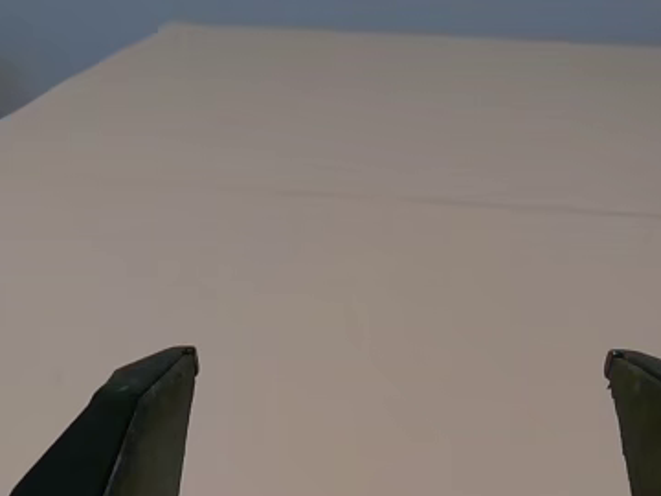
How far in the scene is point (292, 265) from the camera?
37.8cm

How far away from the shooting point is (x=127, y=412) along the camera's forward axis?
3.53 inches

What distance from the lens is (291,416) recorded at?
269 millimetres

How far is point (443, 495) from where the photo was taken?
234 mm

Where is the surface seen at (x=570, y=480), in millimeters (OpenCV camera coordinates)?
(82, 79, 240)

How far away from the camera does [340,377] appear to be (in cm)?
29.1

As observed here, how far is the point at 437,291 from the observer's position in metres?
0.357

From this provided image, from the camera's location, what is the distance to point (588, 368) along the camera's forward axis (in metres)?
0.299

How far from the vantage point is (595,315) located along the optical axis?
338mm

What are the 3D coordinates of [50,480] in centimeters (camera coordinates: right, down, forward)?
(-3.0, 2.5, 7.7)

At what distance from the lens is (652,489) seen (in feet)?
0.344

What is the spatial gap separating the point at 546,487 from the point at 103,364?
17.7 cm

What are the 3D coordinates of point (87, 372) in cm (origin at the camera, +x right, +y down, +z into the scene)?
(-9.7, 5.0, 28.9)

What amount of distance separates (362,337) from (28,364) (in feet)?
0.458
